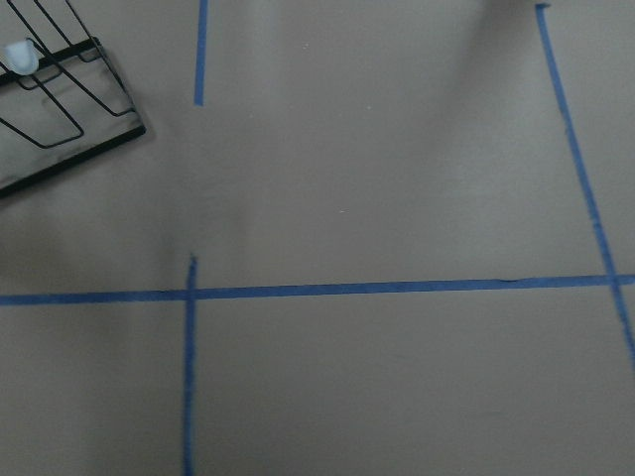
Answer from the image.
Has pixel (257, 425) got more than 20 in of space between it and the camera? No
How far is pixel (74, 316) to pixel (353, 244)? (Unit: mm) Approx. 273 mm
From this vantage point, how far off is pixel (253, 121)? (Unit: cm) Approx. 50.2 cm
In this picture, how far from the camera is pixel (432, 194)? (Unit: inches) Approx. 18.6 in
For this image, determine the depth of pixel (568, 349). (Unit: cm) Approx. 42.0 cm
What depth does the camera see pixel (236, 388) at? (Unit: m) Approx. 0.412 m
